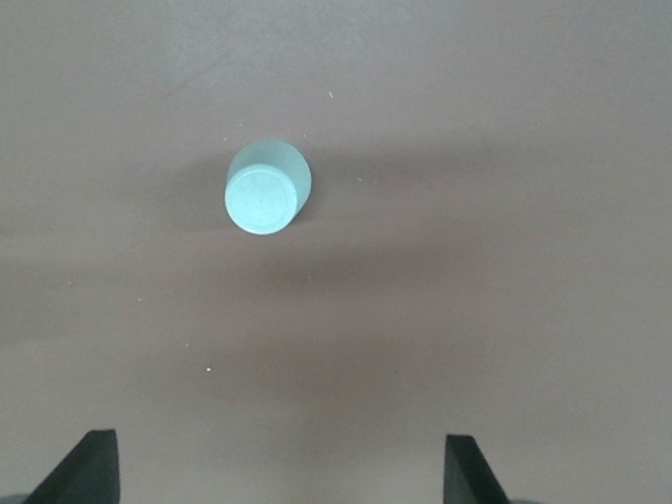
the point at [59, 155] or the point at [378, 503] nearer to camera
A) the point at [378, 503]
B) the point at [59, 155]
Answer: B) the point at [59, 155]
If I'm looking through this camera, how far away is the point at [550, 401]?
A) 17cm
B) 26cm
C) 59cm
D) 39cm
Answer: C) 59cm
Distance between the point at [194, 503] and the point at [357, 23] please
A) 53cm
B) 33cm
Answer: A) 53cm
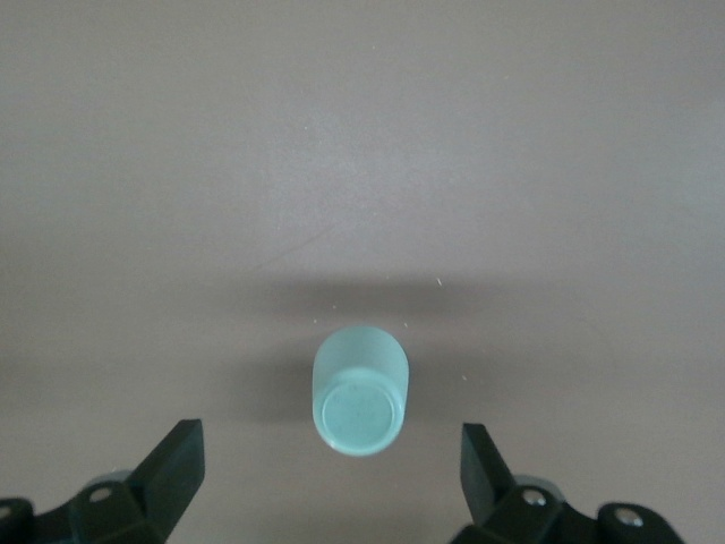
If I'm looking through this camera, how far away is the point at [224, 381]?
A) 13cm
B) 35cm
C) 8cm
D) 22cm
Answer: B) 35cm
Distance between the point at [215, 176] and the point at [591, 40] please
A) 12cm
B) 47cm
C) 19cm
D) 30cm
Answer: D) 30cm
